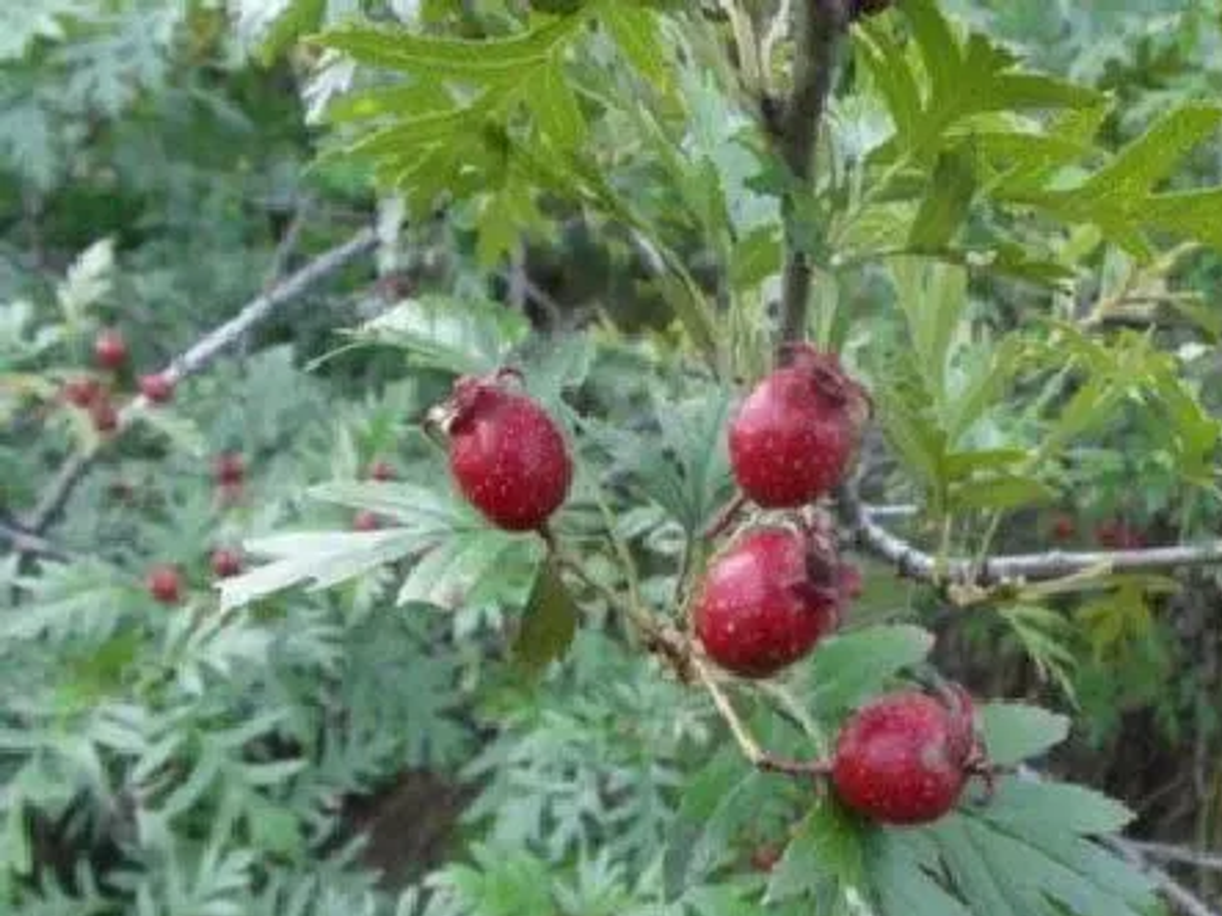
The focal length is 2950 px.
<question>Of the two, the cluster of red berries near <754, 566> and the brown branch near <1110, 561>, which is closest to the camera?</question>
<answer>the cluster of red berries</answer>
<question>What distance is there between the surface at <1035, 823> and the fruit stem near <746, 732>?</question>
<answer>~3.2 cm</answer>
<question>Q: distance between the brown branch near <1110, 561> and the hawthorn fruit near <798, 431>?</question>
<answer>~8.5 cm</answer>
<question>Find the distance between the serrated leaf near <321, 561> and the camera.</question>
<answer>~31.5 cm</answer>
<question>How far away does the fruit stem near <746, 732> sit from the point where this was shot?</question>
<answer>~30.3 cm</answer>
